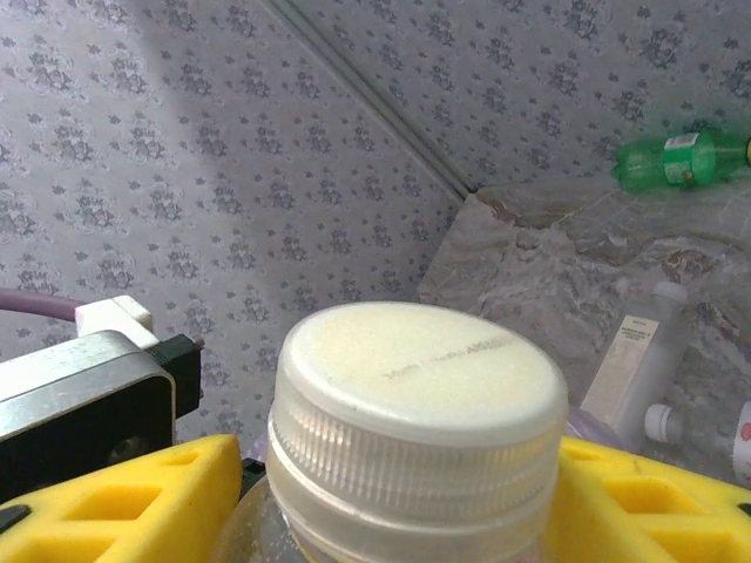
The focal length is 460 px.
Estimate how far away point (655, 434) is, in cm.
40.2
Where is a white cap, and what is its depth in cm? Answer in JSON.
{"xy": [669, 290], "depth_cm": 45.9}
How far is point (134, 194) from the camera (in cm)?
62.3
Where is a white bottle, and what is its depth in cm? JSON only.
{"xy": [648, 345], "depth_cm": 42.9}
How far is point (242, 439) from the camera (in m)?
0.73
